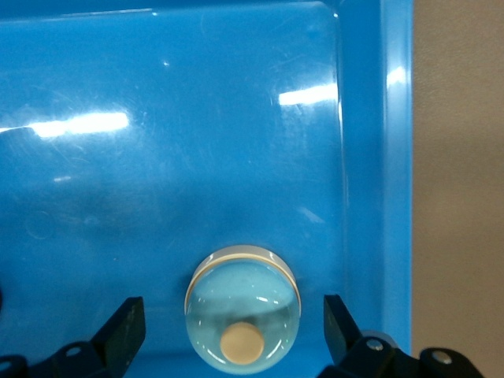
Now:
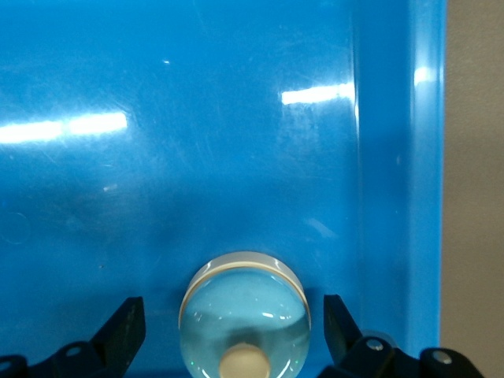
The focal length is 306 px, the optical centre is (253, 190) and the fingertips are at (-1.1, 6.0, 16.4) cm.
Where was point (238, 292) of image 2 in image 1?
[237, 280]
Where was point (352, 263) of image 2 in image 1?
[338, 255]
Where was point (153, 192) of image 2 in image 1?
[161, 193]
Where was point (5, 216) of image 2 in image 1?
[31, 214]
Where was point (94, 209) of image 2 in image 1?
[110, 207]
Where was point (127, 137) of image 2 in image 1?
[138, 145]
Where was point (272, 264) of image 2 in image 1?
[267, 256]
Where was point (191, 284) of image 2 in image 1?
[196, 274]
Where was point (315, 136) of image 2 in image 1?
[304, 143]
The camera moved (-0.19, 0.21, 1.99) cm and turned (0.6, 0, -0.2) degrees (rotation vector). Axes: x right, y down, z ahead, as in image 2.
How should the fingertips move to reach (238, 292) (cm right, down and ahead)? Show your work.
Match in image 1: (237, 280)
Lens distortion: small
With the camera's turn undone = (237, 280) rotated by (-0.6, 0, 0.2) degrees = (237, 283)
Disparity in y = 283 - 292 = -9 px, too small to triangulate
Estimated depth ~ 13.1 cm
Right of the camera = (x - centre x) * depth / focal length = (238 - 253) * 13.1 / 306 = -0.6 cm
Down from the camera = (y - centre y) * depth / focal length = (292 - 190) * 13.1 / 306 = 4.4 cm
Offset = (right, down, depth) - fingertips = (-0.6, 4.4, 13.1) - (-1.1, 6.0, 16.4) = (0.5, -1.6, -3.3) cm
Between the fingers? no
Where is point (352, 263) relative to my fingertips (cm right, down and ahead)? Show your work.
Match in image 1: (338, 255)
Lens distortion: small
With the camera's turn undone = (338, 255) rotated by (-0.6, 0, 0.2) degrees = (338, 259)
Disparity in x = 338 - 352 = -14 px
Pixels from centre = 338 - 253 = 85 px
Depth = (focal length * move right - pixels from centre * move ahead) / disparity = (306 * (-0.19) - 85 * 1.99) / (-14) = (-58.14 - 169.15) / (-14) = -227.29 / (-14) = 16.2 cm
Right of the camera = (x - centre x) * depth / focal length = (352 - 253) * 16.2 / 306 = 5.2 cm
Down from the camera = (y - centre y) * depth / focal length = (263 - 190) * 16.2 / 306 = 3.9 cm
Offset = (right, down, depth) - fingertips = (5.2, 3.9, 16.2) - (-1.1, 6.0, 16.4) = (6.3, -2.1, -0.2) cm
Between the fingers? no
